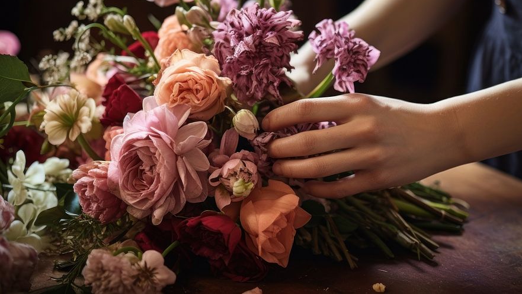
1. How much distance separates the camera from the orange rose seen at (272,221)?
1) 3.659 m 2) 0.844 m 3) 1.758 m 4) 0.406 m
2)
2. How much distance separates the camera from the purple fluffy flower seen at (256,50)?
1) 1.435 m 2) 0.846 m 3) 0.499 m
2)
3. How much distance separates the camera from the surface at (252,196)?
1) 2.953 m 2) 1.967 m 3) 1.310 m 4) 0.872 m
4)
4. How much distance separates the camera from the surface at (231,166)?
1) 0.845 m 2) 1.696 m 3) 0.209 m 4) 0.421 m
1)
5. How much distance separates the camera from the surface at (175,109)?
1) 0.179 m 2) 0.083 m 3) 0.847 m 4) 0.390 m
3)
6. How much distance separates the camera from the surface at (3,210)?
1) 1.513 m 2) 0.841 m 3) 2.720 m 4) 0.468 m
2)
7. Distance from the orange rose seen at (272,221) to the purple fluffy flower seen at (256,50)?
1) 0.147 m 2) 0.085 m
1)
